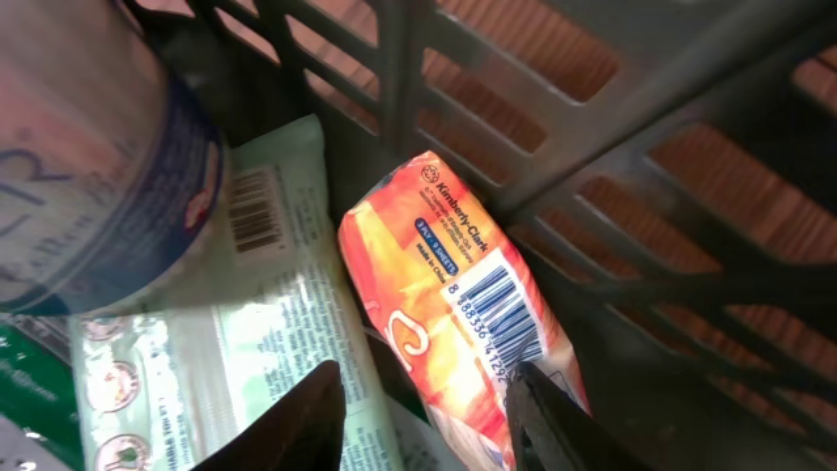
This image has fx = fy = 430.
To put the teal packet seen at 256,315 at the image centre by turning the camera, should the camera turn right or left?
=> Left
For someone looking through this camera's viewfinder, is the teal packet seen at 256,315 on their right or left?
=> Left
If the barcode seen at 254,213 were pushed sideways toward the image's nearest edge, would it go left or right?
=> Left
